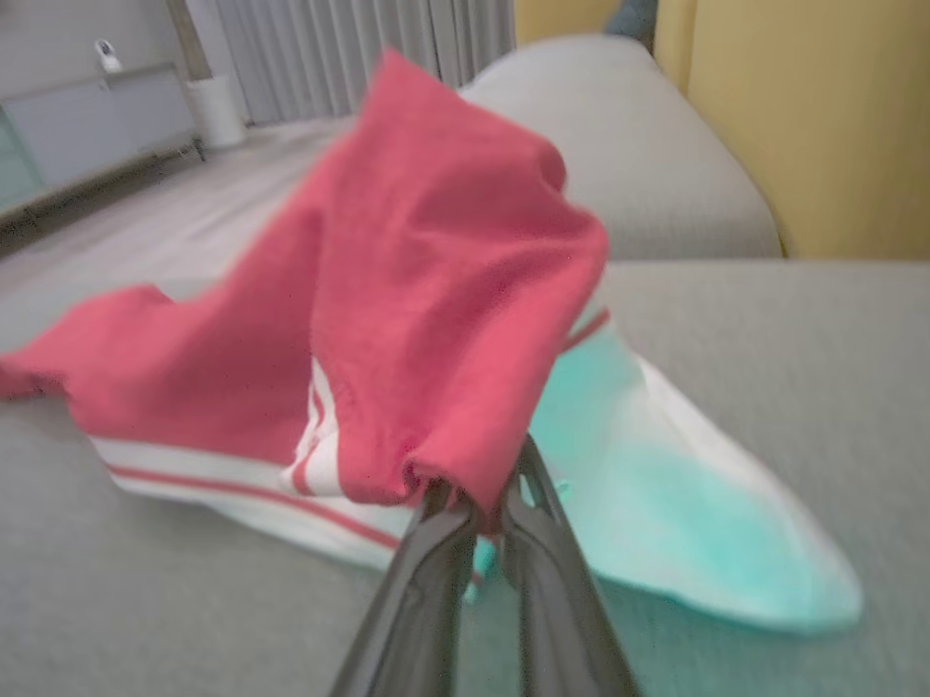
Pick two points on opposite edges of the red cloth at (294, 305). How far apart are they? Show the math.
Physical size ≈ 13.3 cm
Edges: (227, 455), (405, 60)
Apparent size = sqrt((405 - 227)^2 + (455 - 60)^2) = 433 px
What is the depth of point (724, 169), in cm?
55.0
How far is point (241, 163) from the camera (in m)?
2.595
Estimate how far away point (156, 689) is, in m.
0.136
